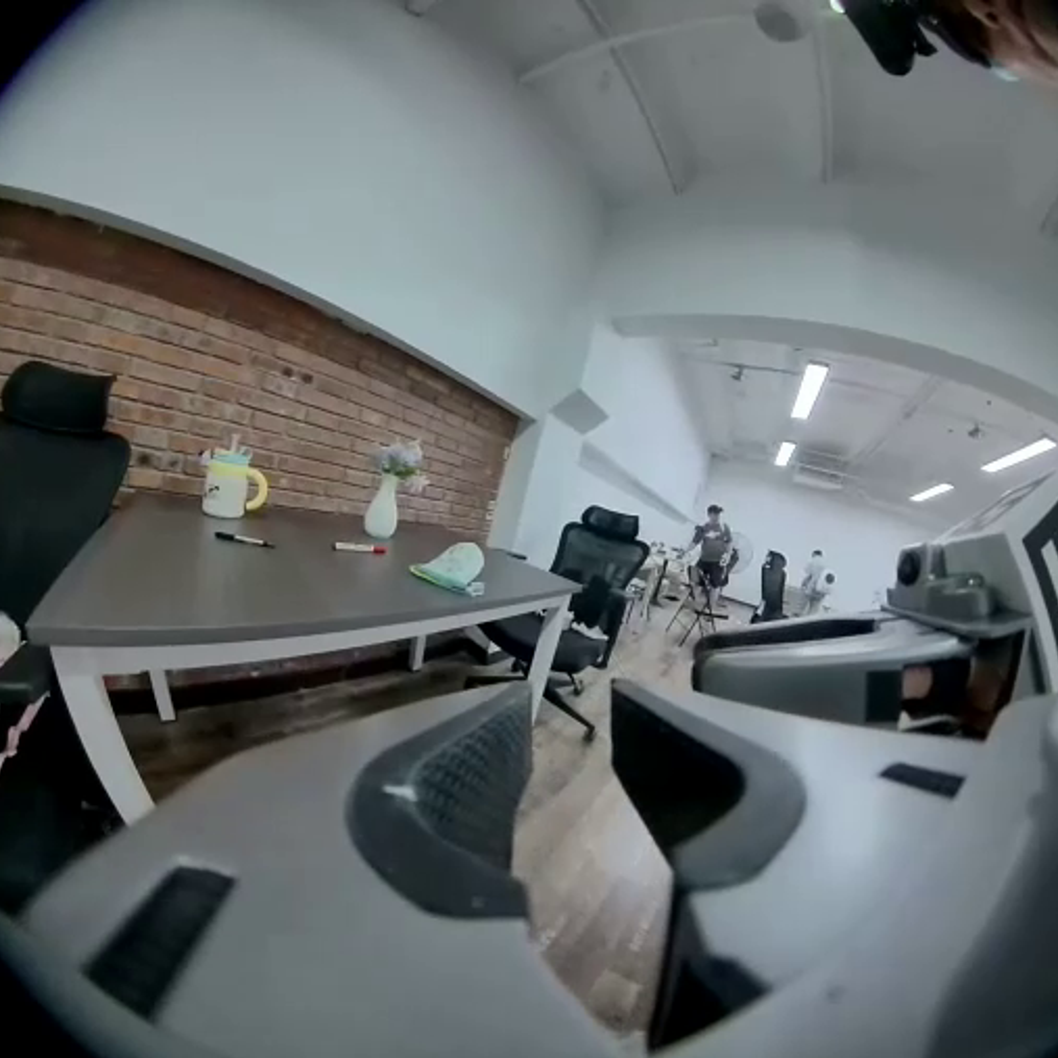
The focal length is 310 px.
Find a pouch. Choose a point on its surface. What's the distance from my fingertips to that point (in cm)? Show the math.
Where the fingertips would meet: at (595, 678), depth ≈ 11.0 cm
Pouch: at (451, 562), depth ≈ 75.1 cm
Ahead = object depth - fingertip depth = 75.1 - 11.0 = 64.1 cm
Right of the fingertips ≈ -31.0 cm
Down from the fingertips ≈ 1.9 cm
Straight-line distance = sqrt(ahead^2 + right^2 + down^2) = sqrt(64.1^2 + (-31.0)^2 + 1.9^2) = 71.2 cm
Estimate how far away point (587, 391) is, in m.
1.597
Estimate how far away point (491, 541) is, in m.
1.747
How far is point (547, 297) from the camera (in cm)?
143.7
